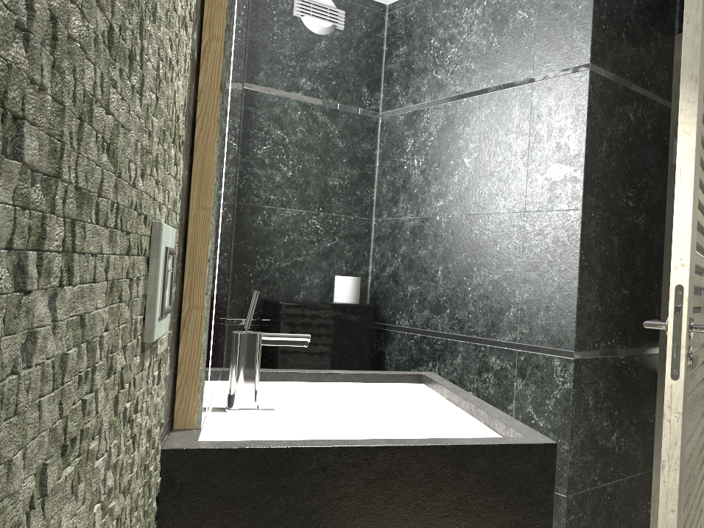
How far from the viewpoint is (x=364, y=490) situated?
100cm

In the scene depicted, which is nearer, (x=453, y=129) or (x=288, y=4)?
(x=453, y=129)

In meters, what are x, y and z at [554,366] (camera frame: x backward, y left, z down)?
(-2.44, -0.79, 0.40)

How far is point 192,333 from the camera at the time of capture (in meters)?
1.08

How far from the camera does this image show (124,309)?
623 mm

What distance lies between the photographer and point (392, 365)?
10.7 feet

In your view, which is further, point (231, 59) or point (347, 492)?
point (231, 59)

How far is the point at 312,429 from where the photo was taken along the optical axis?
68.4 inches

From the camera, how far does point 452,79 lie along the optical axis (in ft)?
9.97

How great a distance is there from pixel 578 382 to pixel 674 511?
752mm

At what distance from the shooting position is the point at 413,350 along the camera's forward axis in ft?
10.3

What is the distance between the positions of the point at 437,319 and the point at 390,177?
0.83 m

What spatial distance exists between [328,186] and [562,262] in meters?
1.38

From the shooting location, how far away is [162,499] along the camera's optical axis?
37.8 inches

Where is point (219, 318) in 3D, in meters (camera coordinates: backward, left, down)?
(-1.40, 0.27, 0.11)

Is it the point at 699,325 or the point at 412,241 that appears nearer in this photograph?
the point at 699,325

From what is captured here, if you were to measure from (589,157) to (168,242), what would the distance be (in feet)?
6.61

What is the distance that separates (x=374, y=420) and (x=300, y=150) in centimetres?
186

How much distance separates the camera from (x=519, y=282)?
8.59 ft

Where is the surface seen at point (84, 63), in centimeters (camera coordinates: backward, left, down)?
(-43, 16, -12)

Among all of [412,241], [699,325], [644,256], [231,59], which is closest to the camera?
[231,59]

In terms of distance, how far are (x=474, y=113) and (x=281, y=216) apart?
3.51ft

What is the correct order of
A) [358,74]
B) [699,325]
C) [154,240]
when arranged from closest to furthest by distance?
[154,240], [699,325], [358,74]
